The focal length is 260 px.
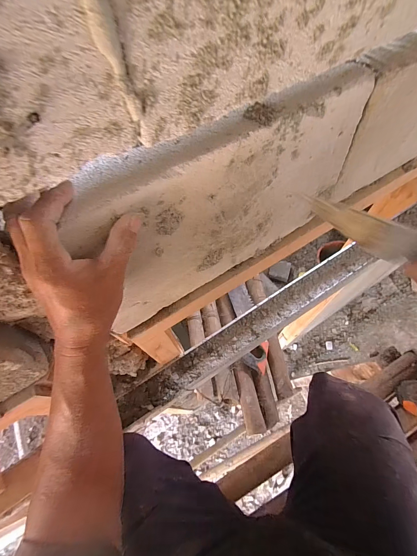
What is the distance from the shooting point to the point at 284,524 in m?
0.321

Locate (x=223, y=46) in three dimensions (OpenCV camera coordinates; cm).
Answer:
(0.9, -13.9, 15.8)

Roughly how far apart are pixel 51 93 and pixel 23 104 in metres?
0.014

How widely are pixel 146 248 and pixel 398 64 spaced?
0.321 meters

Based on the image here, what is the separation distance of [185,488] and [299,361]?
2.213 metres

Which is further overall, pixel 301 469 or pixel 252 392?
pixel 252 392

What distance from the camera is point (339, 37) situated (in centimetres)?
19.7

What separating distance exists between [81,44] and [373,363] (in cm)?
89.7

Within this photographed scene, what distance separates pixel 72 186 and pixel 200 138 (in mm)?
116

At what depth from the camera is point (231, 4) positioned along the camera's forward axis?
143 mm

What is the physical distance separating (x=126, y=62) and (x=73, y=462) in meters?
0.301

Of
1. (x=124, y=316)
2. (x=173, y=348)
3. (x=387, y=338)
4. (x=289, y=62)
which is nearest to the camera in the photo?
(x=289, y=62)

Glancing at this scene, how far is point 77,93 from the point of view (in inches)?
5.37

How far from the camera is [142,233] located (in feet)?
0.797

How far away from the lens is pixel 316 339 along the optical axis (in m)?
2.391

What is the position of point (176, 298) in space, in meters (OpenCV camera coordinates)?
(-0.044, 0.028, 0.367)

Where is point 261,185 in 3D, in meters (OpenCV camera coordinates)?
(0.058, -0.102, 0.289)

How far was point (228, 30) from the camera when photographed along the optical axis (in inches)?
5.98

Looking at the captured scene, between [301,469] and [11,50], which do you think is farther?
[301,469]

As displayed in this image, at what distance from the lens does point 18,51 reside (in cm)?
11.4

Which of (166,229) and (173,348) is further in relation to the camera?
(173,348)

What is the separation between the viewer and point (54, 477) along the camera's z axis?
0.759ft

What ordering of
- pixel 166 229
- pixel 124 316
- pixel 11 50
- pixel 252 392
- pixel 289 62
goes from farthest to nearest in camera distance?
pixel 252 392
pixel 124 316
pixel 166 229
pixel 289 62
pixel 11 50
